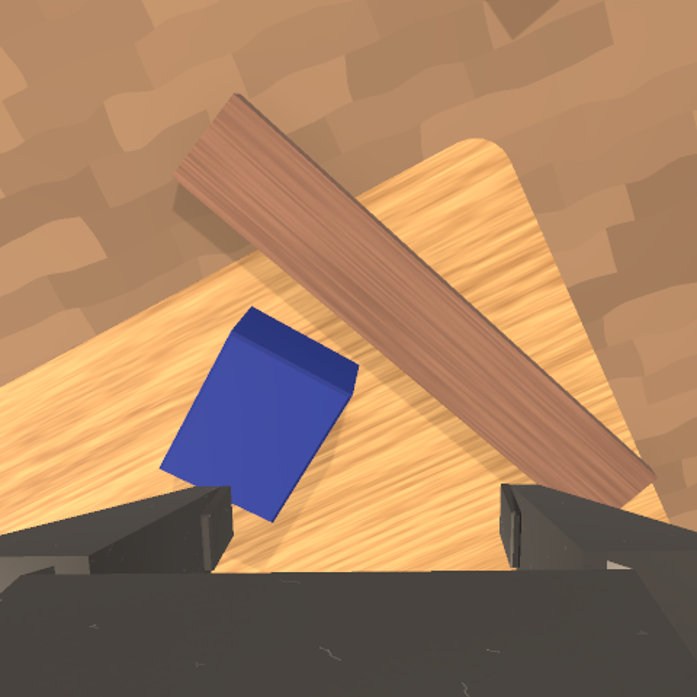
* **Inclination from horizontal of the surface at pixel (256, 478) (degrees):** 0
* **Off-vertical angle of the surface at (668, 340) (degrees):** 90
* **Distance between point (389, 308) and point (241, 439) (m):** 0.07
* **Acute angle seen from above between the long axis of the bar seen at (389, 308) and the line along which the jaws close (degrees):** 43
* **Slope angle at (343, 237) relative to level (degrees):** 0
